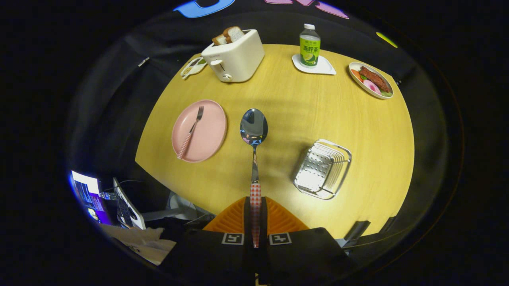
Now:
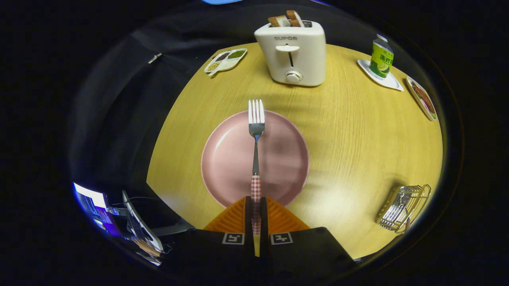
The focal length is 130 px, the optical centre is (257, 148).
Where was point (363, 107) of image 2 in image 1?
[279, 91]
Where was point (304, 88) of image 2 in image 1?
[237, 84]
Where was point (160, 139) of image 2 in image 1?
[148, 126]
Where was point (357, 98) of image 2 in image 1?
[276, 85]
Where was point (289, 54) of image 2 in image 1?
[220, 64]
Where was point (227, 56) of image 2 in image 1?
[198, 62]
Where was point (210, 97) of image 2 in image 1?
[181, 95]
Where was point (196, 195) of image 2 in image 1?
[168, 159]
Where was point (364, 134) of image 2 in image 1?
[272, 110]
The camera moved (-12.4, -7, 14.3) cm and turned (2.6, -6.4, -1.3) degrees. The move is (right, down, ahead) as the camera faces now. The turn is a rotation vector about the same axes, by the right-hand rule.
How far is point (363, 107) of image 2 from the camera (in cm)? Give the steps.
Match in image 1: (279, 91)
Lens distortion: too large to triangulate
Depth ≈ 19.7 cm
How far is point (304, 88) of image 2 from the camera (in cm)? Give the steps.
Match in image 1: (237, 84)
Lens distortion: too large to triangulate
Depth ≈ 25.6 cm
